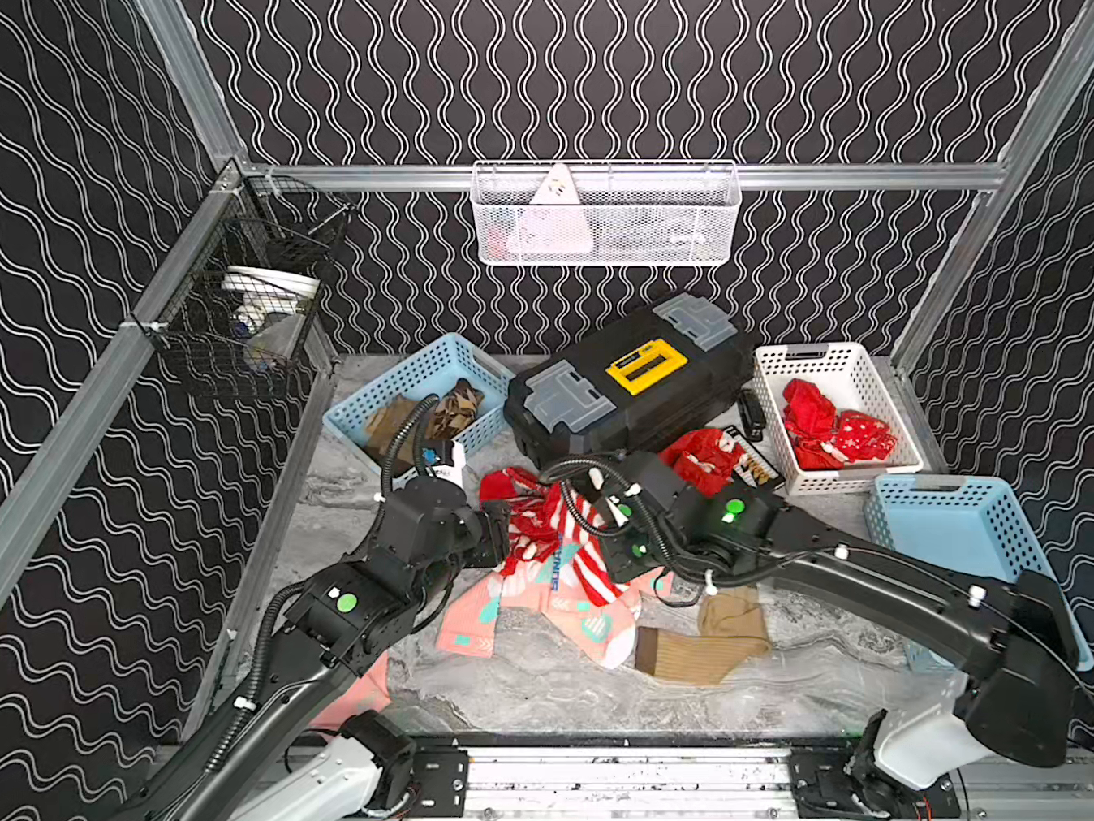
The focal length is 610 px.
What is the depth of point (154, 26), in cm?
77.3
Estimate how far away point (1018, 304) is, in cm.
93.4
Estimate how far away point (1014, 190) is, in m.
0.949
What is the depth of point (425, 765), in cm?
77.0
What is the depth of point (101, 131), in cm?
68.3
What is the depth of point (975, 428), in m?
1.036
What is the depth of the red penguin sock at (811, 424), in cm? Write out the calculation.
Opposite edges: (807, 380), (815, 469)
Real span ≈ 15.6 cm
Apparent span = sqrt((815 - 807)^2 + (469 - 380)^2) = 89 px
Depth = focal length * real span / apparent span = 610 * 15.6 / 89 = 106.9 cm
